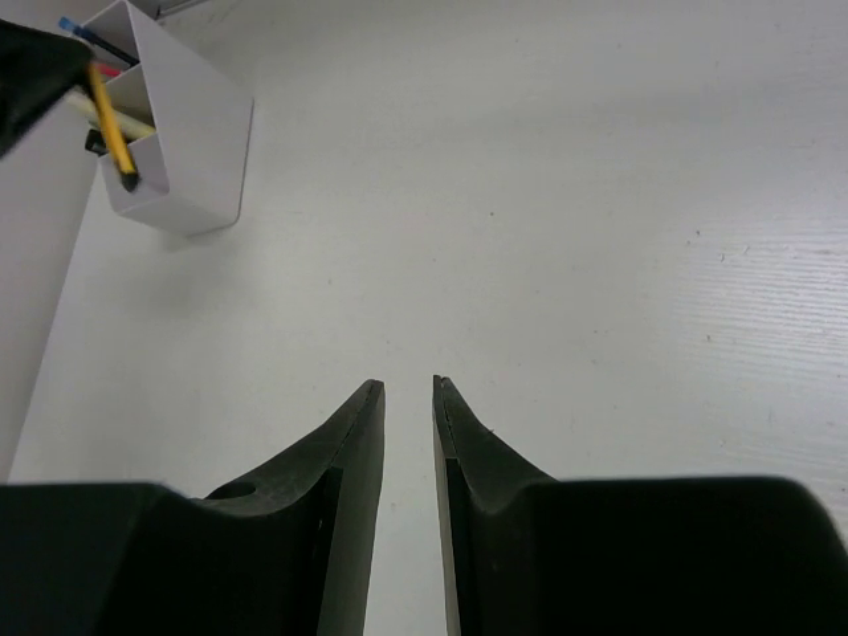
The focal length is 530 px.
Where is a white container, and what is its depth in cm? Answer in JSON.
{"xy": [190, 164], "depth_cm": 44.6}
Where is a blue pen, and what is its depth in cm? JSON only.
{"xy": [122, 56], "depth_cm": 45.9}
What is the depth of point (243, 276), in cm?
47.7
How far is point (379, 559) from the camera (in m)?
0.343
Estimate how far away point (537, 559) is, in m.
0.030
